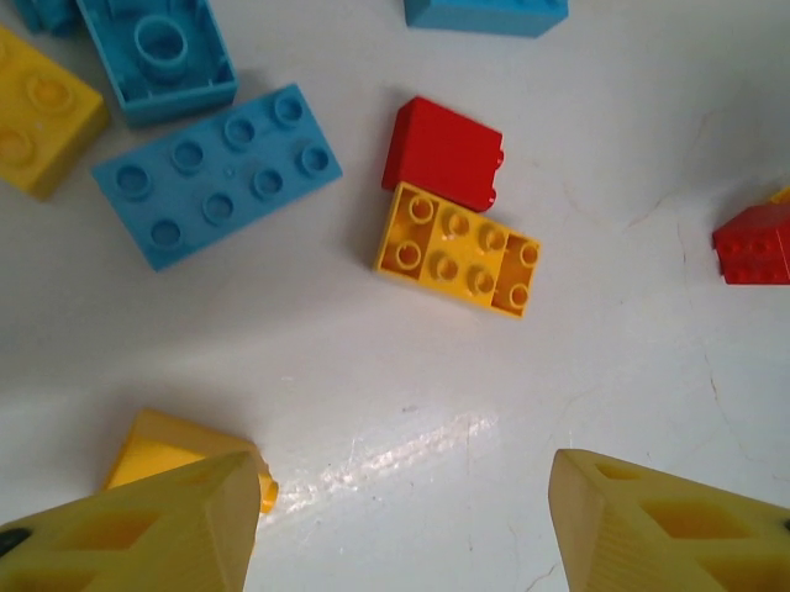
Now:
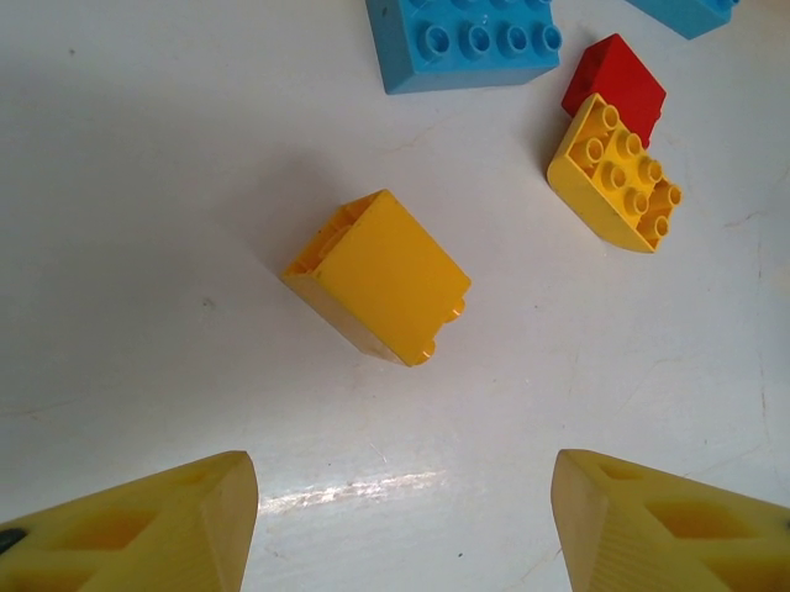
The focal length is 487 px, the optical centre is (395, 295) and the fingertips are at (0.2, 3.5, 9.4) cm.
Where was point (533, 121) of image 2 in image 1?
[349, 218]
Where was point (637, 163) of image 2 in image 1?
[475, 235]
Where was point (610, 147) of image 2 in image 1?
[435, 233]
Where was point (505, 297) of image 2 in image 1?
[364, 417]
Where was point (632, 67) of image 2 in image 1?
[448, 124]
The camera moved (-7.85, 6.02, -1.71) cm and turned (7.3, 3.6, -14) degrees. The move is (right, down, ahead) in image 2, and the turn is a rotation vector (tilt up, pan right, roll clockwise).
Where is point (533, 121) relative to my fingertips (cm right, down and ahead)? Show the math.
Same point in image 1: (349, 218)
Lens distortion: small
With the camera's turn undone = (349, 218) rotated by (-7.3, -3.6, 14) degrees = (331, 267)
Shift in x = 331 - 533 = -202 px
Pixels from centre = 331 - 395 = -64 px
Depth = (focal length * move right - pixels from centre * move ahead) / shift = (487 * (-7.85) - (-64) * (-1.71)) / (-202) = (-3822.95 - 109.44) / (-202) = -3932.39 / (-202) = 19.5 cm
Right of the camera = (x - centre x) * depth / focal length = (533 - 395) * 19.5 / 487 = 5.5 cm
Down from the camera = (y - centre y) * depth / focal length = (121 - 295) * 19.5 / 487 = -7.0 cm
Offset = (right, down, depth) - fingertips = (5.5, -7.0, 19.5) - (0.2, 3.5, 9.4) = (5.3, -10.5, 10.1) cm
Between the fingers? no
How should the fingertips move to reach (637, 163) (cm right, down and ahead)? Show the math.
Same point in image 1: (475, 235)
Lens distortion: small
With the camera's turn undone = (475, 235) rotated by (-7.3, -3.6, 14) degrees = (448, 314)
Shift in x = 448 - 637 = -189 px
Pixels from centre = 448 - 395 = 53 px
Depth = (focal length * move right - pixels from centre * move ahead) / shift = (487 * (-7.85) - 53 * (-1.71)) / (-189) = (-3822.95 - (-90.63)) / (-189) = -3732.32 / (-189) = 19.7 cm
Right of the camera = (x - centre x) * depth / focal length = (637 - 395) * 19.7 / 487 = 9.8 cm
Down from the camera = (y - centre y) * depth / focal length = (163 - 295) * 19.7 / 487 = -5.3 cm
Offset = (right, down, depth) - fingertips = (9.8, -5.3, 19.7) - (0.2, 3.5, 9.4) = (9.6, -8.8, 10.3) cm
Between the fingers? no
